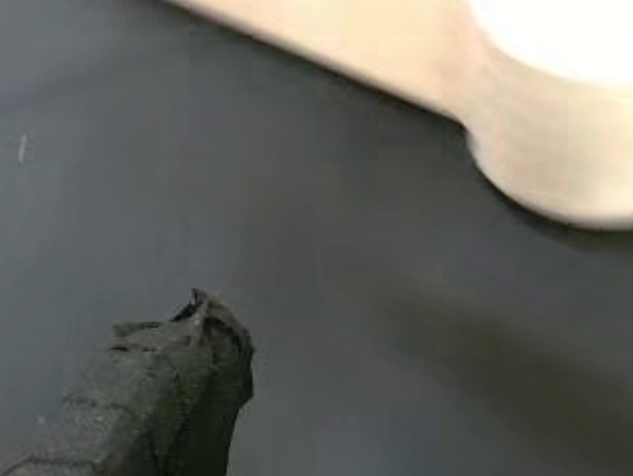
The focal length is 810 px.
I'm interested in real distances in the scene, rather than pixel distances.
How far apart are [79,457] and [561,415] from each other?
9.5 centimetres

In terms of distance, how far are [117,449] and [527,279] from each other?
4.52 inches

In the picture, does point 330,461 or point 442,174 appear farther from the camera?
point 442,174

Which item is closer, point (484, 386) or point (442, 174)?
point (484, 386)

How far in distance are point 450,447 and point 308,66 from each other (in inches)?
5.41

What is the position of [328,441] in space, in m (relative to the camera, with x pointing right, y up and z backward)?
(0.002, -0.035, -0.141)

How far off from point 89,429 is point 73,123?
0.571 feet

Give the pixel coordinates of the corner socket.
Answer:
(610, 119)

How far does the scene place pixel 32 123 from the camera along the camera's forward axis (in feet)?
0.771

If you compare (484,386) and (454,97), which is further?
(454,97)

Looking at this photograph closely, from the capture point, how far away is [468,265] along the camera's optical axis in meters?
0.172

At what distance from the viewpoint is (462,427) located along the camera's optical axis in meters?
0.140

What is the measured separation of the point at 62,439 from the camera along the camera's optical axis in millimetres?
72

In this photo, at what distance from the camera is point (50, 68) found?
0.258 m

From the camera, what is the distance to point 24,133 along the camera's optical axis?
0.761ft

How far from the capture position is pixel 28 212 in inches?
8.09

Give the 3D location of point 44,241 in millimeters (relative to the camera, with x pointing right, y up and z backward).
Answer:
(-61, -1, -197)

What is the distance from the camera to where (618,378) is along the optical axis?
14.3 cm
